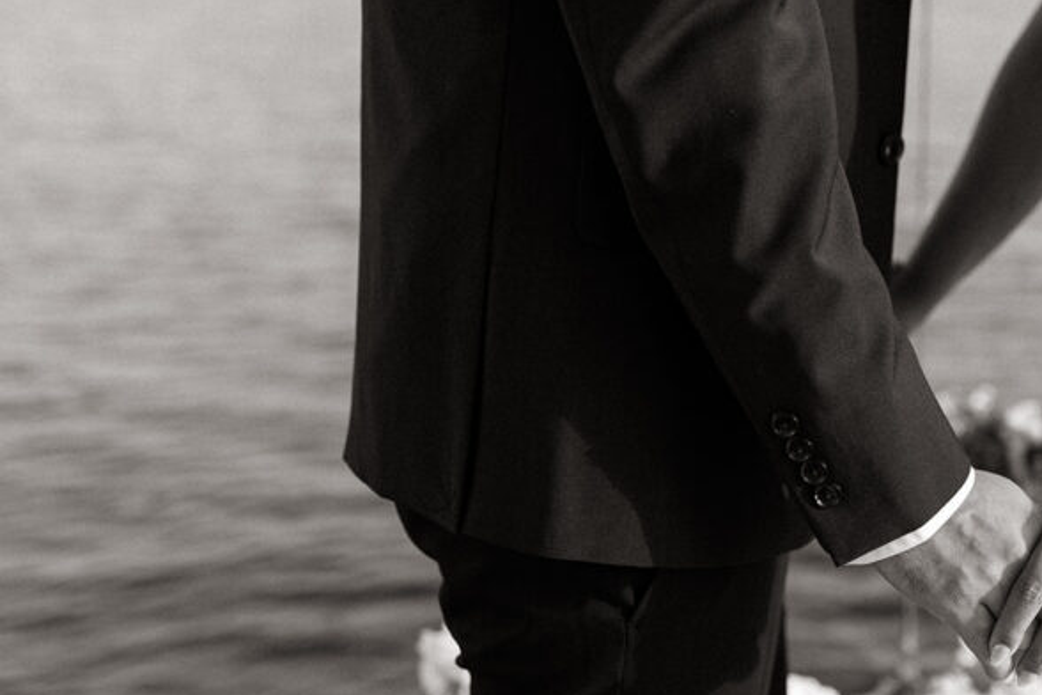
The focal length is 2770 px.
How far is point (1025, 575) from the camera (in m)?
1.867
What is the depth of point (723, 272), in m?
1.752
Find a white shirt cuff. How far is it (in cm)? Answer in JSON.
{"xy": [920, 532], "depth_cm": 183.3}
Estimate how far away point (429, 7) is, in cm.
181.0
